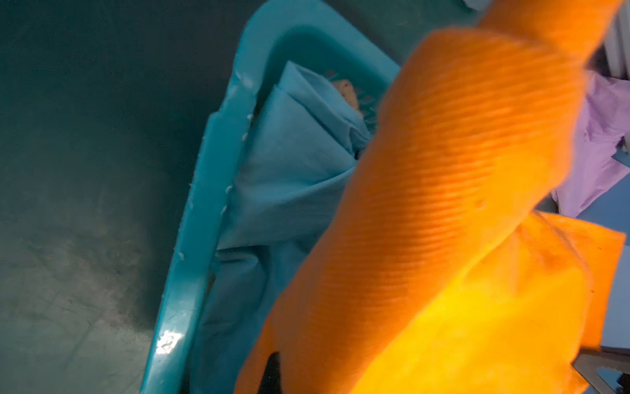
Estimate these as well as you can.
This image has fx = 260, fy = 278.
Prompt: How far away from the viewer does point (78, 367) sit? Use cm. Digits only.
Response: 18.1

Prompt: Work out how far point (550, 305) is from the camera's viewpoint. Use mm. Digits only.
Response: 189

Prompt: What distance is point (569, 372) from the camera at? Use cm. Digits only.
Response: 21.6

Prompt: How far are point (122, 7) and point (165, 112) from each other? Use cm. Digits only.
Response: 6.3

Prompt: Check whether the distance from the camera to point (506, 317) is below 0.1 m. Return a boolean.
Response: False

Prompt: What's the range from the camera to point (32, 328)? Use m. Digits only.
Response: 0.164

